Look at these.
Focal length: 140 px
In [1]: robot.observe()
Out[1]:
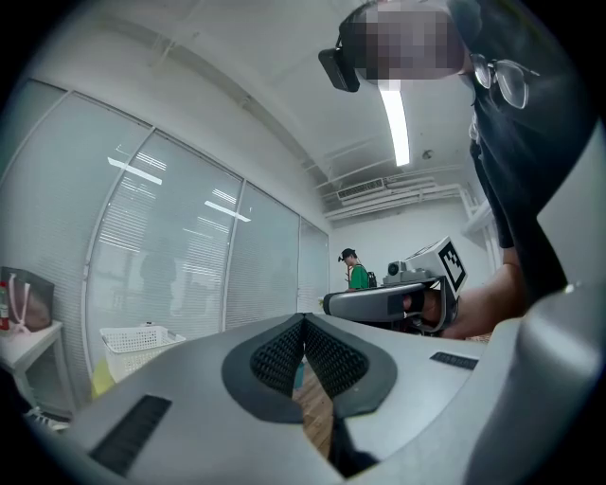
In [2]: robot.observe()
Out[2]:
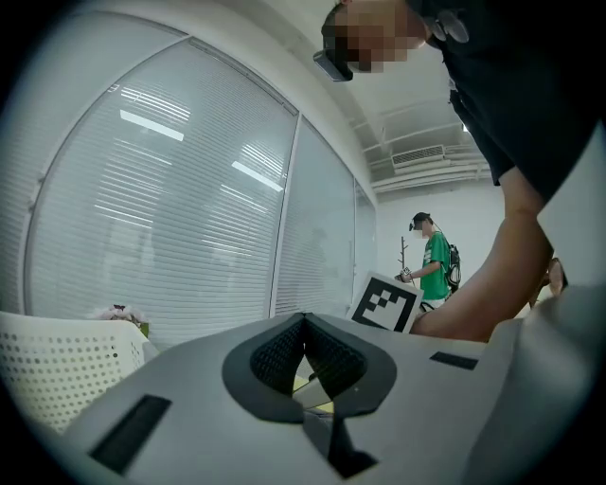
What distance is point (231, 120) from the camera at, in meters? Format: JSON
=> {"value_m": 0.57}
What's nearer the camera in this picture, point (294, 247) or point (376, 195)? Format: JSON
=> {"value": "point (294, 247)"}
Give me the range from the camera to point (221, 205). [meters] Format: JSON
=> {"value_m": 0.55}
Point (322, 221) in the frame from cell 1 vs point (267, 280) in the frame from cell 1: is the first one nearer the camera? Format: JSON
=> {"value": false}
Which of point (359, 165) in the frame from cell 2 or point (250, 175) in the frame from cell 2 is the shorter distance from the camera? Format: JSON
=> {"value": "point (250, 175) in the frame from cell 2"}
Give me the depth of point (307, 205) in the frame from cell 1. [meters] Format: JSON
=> {"value_m": 2.46}
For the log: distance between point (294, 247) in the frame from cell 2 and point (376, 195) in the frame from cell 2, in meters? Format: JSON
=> {"value_m": 2.38}
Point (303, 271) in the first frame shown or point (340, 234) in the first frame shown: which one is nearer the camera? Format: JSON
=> {"value": "point (303, 271) in the first frame shown"}
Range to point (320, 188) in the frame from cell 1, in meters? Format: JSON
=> {"value_m": 2.91}
